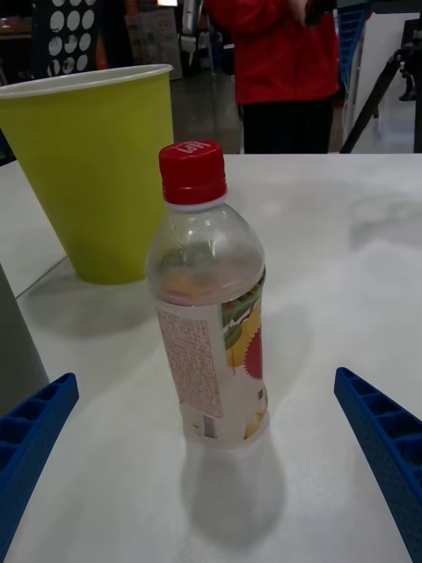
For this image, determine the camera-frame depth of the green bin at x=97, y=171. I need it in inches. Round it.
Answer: About 14 inches from the camera.
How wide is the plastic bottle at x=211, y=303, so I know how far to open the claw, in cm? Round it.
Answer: I'd say 6 centimetres.
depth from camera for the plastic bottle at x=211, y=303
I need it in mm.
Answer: 174 millimetres, roughly.
